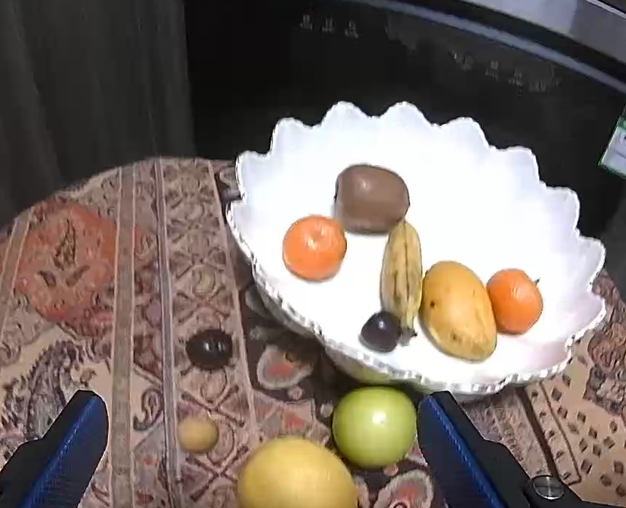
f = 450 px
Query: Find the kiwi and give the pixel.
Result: (372, 198)
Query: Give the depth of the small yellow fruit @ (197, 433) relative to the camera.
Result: about 9.1 inches
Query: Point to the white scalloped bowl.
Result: (486, 187)
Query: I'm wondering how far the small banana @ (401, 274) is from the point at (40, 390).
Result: about 10.2 inches
